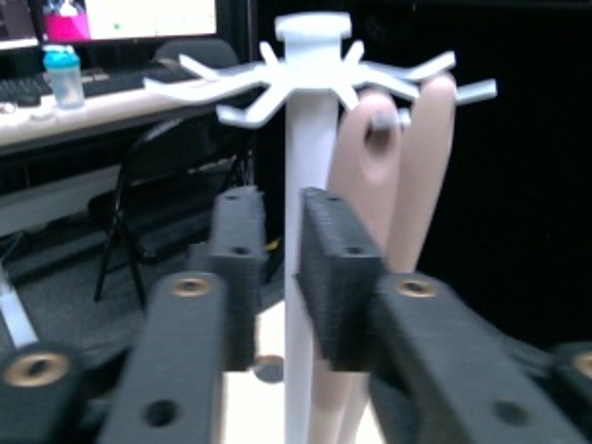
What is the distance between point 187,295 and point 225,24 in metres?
1.851

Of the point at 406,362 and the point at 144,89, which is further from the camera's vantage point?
the point at 144,89

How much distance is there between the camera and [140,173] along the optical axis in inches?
41.10

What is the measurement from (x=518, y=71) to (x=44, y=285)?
5.671ft

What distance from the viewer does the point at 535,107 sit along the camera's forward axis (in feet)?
3.661

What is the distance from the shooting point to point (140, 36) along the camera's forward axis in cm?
147.3

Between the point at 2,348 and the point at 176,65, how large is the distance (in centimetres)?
119.6

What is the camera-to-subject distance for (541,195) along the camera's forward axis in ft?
3.848

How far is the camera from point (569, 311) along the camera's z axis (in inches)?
47.71

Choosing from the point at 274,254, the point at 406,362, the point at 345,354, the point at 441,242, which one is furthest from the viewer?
the point at 274,254

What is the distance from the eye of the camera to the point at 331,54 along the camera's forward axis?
147 mm

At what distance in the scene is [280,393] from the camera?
524 millimetres

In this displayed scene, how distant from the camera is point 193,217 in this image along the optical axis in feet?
4.153

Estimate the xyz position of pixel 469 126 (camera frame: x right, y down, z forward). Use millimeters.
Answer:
(480, -267, 1255)

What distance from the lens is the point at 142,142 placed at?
949mm

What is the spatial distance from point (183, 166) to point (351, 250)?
45.30 inches

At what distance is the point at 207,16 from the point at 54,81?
2.373ft

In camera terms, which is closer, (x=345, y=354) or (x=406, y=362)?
(x=406, y=362)

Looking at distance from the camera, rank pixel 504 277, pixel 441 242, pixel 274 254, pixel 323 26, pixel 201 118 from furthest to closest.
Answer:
pixel 274 254 > pixel 441 242 > pixel 504 277 > pixel 201 118 > pixel 323 26

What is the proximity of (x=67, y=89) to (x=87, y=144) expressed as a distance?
0.984 ft

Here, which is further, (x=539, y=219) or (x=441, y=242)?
(x=441, y=242)

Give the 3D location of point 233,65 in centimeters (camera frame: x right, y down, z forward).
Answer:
(-26.7, -65.4, 177.1)

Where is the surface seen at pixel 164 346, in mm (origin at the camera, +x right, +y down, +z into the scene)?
(-19, 18, 60)
